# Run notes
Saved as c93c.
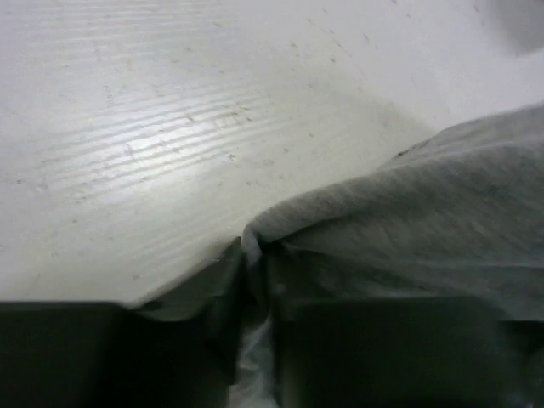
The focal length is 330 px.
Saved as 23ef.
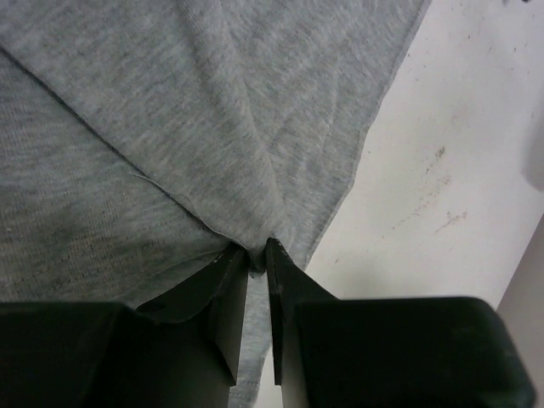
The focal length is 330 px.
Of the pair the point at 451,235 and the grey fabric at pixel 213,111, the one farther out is the point at 451,235.
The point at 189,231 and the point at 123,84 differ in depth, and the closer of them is the point at 123,84.
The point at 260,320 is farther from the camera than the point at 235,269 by 6.8 centimeters.
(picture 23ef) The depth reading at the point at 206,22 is 10.3 centimeters.
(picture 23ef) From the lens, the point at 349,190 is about 19.0 centimeters away.
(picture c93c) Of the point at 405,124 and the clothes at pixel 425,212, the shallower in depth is the clothes at pixel 425,212.
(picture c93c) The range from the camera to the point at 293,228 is 14.0 centimeters.
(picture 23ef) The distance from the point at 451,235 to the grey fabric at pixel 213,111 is 27.4 centimeters.
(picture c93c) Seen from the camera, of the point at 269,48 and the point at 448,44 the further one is the point at 448,44.
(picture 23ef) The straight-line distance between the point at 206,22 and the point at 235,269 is 7.9 centimeters.
